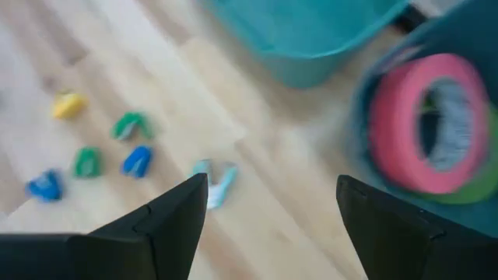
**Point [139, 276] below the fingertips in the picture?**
Yes.

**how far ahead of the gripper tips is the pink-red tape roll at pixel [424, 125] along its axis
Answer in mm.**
150 mm along the approach axis.

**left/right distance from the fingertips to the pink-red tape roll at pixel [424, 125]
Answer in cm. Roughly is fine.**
17 cm right or so.

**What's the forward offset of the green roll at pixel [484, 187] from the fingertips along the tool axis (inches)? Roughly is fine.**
Roughly 5 in ahead of the tips.

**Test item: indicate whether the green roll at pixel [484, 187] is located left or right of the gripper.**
Going by the photo, right.

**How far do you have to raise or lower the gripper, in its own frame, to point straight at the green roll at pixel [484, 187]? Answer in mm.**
The gripper should go 78 mm down.

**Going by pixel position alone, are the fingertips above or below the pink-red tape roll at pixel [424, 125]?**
In the photo, the fingertips are below the pink-red tape roll at pixel [424, 125].

